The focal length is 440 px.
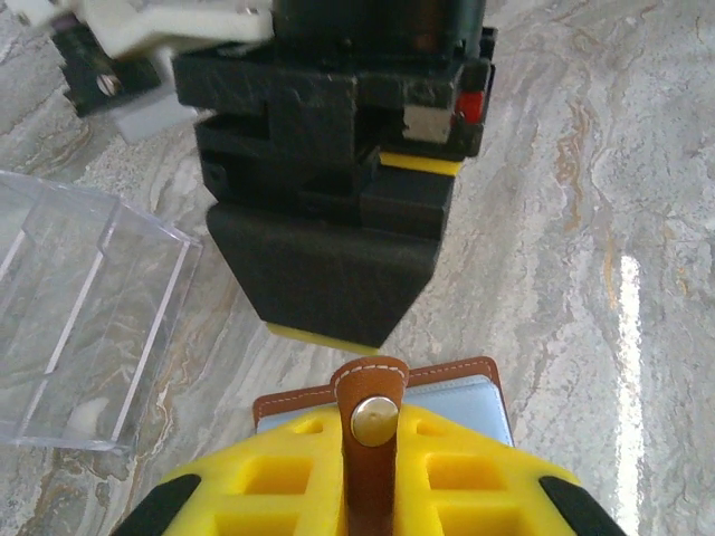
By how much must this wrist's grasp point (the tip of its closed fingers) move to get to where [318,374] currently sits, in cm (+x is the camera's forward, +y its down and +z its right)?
(10.5, 1.3, -2.1)

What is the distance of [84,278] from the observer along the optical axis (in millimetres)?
230

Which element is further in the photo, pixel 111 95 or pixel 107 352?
pixel 107 352

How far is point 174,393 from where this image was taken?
0.203 m

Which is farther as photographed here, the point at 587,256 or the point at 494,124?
the point at 494,124

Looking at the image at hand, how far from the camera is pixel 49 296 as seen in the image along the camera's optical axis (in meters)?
0.228

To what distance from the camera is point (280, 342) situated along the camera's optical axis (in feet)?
0.673

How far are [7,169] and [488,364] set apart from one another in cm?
29.8

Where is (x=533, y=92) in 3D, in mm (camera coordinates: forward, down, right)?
(238, -97, 93)

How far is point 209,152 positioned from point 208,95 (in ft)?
0.056

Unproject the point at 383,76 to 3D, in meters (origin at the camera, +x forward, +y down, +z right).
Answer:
(0.083, -0.037, 0.004)

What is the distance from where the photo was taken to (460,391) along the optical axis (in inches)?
7.12

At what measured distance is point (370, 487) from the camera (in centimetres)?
8.6

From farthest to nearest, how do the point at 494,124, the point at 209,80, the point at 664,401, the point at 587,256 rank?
the point at 494,124, the point at 587,256, the point at 664,401, the point at 209,80

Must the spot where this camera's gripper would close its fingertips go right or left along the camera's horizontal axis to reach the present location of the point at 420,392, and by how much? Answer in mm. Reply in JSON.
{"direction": "right", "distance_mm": 23}

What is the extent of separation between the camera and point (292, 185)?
4.20 inches

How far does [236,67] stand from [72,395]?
0.638 feet

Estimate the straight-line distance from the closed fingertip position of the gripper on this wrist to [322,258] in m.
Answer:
0.041

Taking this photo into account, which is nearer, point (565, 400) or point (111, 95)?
point (111, 95)

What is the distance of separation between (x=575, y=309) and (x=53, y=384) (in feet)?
0.817

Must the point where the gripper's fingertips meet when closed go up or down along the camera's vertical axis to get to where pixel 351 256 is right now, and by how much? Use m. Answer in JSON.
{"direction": "up", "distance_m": 0.038}

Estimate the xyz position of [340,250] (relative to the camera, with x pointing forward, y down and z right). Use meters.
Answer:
(0.104, -0.004, -0.005)

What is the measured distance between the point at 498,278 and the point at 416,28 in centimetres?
13.6

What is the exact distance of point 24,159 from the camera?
264 mm

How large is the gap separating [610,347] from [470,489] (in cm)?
14.6

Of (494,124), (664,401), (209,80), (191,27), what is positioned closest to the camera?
(209,80)

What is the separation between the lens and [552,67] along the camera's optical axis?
0.243m
